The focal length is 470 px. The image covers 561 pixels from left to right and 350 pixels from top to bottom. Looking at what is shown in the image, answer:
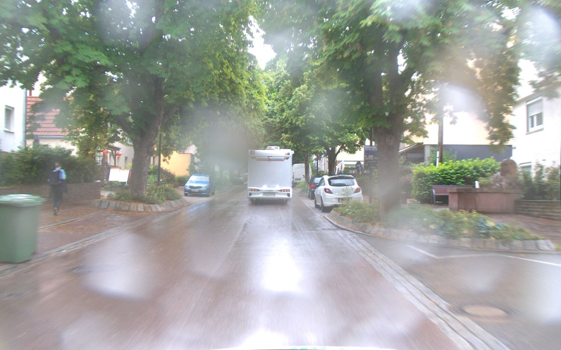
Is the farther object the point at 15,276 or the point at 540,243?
the point at 540,243

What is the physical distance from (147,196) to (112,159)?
21.1m

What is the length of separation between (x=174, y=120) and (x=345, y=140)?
12.0 m

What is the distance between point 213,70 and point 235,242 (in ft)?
25.7

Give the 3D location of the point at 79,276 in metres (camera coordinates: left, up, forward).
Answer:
(3.05, -1.47, 6.98)

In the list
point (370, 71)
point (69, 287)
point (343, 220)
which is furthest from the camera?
point (343, 220)

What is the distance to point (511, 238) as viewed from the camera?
9.98m

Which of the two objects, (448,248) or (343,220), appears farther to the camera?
(343,220)

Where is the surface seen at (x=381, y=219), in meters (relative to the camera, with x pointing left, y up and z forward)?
(-2.70, -1.26, 13.19)

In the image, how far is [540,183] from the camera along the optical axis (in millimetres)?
16832

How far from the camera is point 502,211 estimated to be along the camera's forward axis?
1735 centimetres

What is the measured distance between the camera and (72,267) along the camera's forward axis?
770 centimetres

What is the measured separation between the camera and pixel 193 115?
2233cm

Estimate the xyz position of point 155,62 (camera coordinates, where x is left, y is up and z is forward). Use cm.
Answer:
(451, 364, 1644)

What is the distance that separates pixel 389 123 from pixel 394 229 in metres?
2.90

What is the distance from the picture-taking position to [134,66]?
56.3ft

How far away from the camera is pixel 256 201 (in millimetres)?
22942

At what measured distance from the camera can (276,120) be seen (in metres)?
33.5

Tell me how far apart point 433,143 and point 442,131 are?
4.85m

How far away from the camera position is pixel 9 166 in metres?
16.5

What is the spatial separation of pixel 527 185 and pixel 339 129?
49.6 feet

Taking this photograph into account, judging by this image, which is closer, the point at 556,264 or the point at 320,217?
the point at 556,264

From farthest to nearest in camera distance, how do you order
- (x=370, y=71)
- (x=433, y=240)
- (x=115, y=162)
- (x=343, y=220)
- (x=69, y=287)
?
1. (x=115, y=162)
2. (x=343, y=220)
3. (x=370, y=71)
4. (x=433, y=240)
5. (x=69, y=287)
